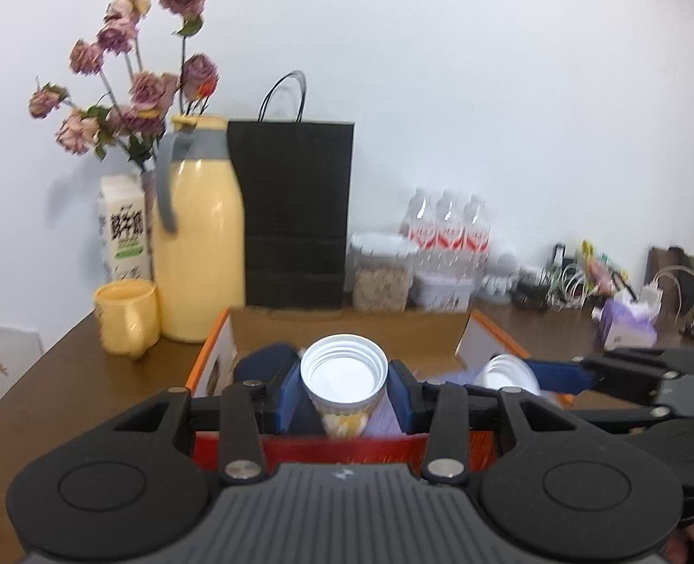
Depth-wise, of the spot at column 184, row 351 and the spot at column 597, row 158, the nearer is the spot at column 184, row 351.
The spot at column 499, row 209 sits 731 millimeters from the camera.
The spot at column 423, row 301 lies at roughly 628 millimeters from the camera.
The distance separating the spot at column 182, row 319 and the spot at column 184, row 351 is roughly 46 millimeters.
For the spot at column 579, row 57 versus the spot at column 182, row 319, closer to the camera is the spot at column 182, row 319.
